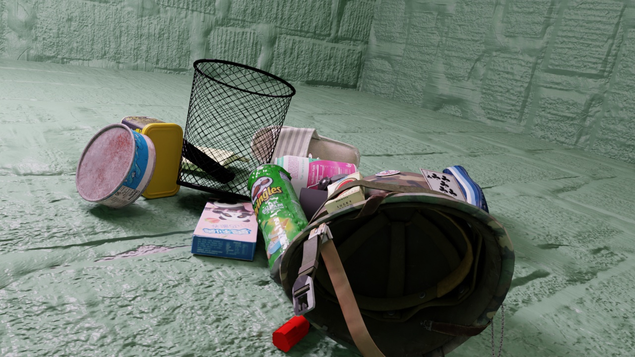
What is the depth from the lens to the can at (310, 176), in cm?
89.6
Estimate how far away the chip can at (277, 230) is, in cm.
65.0
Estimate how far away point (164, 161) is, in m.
0.782
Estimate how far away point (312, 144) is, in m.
1.067
